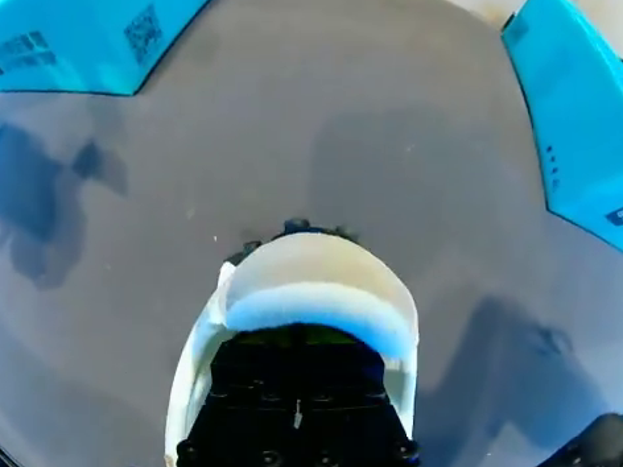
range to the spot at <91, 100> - 176 millimetres
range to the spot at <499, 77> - 246 millimetres
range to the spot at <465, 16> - 275 millimetres
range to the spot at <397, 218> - 185 millimetres
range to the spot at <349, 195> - 185 millimetres
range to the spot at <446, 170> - 200 millimetres
